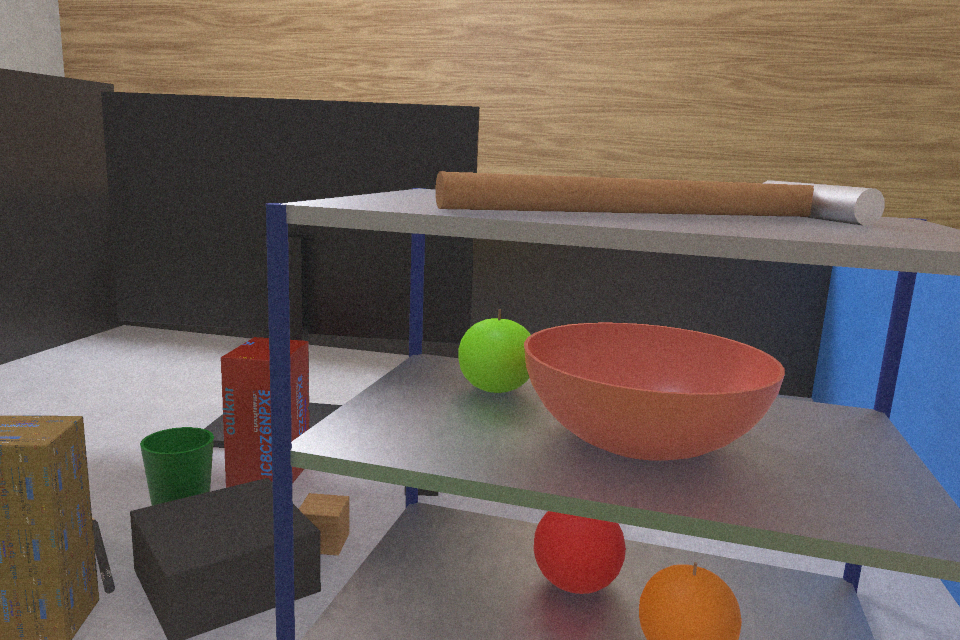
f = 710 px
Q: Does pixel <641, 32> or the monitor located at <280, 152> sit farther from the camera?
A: pixel <641, 32>
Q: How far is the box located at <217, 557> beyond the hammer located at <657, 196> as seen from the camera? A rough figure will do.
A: around 8 cm
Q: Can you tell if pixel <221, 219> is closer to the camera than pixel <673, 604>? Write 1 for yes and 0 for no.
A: 0
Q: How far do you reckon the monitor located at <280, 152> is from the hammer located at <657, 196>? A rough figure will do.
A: around 59 cm
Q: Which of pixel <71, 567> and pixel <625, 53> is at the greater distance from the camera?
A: pixel <625, 53>
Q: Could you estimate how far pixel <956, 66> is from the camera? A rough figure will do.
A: around 244 cm
